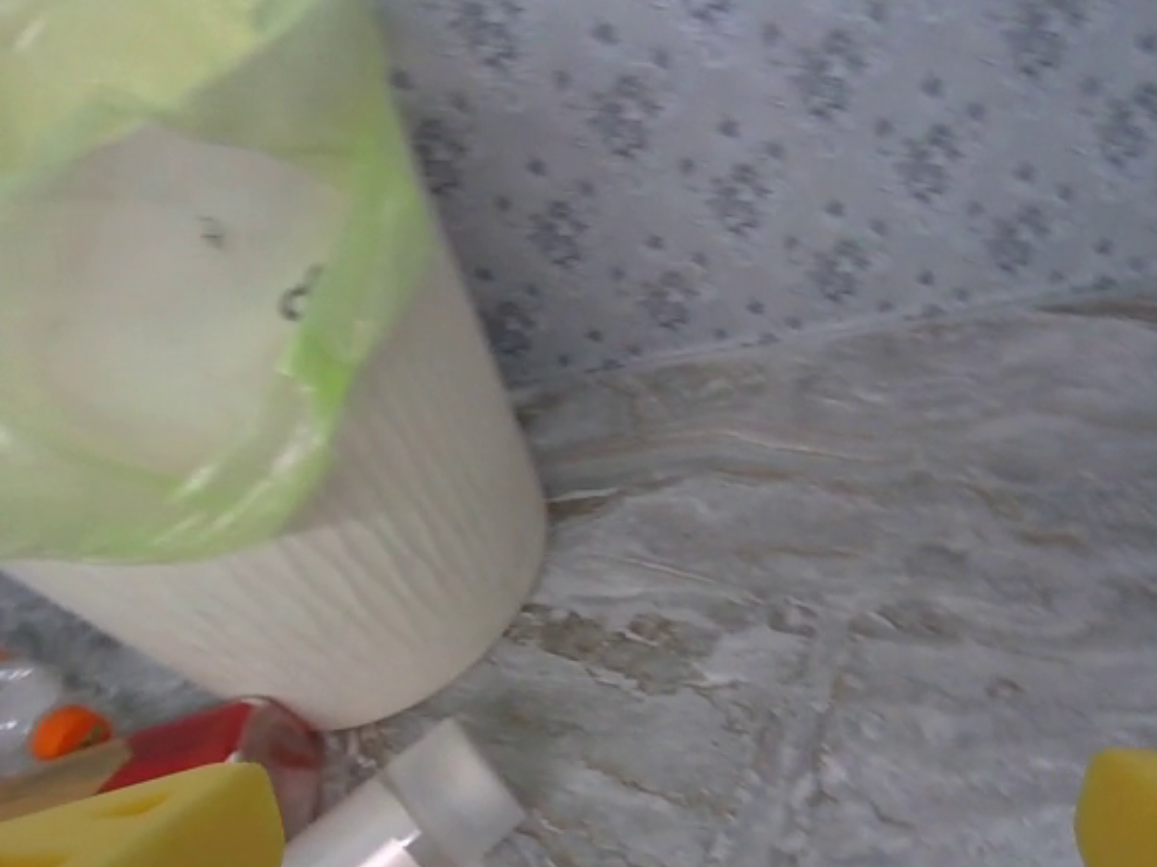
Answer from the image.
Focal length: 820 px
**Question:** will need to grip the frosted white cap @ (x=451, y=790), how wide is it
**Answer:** ~36 mm

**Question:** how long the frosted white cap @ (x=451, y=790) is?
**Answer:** ~55 mm

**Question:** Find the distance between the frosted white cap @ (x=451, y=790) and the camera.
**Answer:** ~341 mm

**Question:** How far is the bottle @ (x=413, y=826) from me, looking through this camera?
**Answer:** ~334 mm

